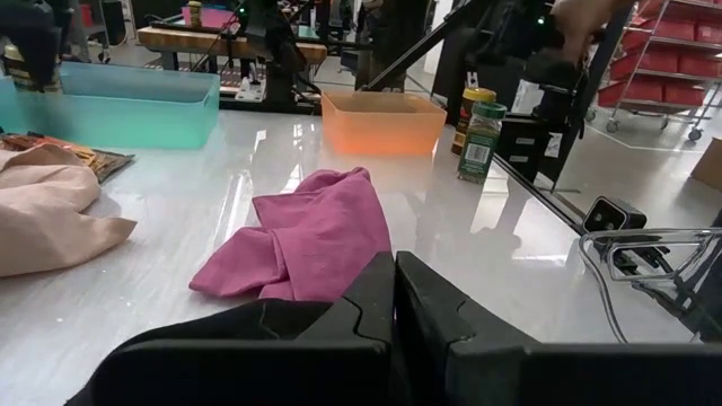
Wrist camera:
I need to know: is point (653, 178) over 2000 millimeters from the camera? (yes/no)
Yes.
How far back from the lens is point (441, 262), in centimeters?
About 35.1 centimeters.
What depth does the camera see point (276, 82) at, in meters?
About 0.682 meters.
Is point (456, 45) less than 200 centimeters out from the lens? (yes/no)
Yes.
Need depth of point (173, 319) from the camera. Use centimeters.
About 25.2 centimeters.
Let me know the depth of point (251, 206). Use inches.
About 15.5 inches.
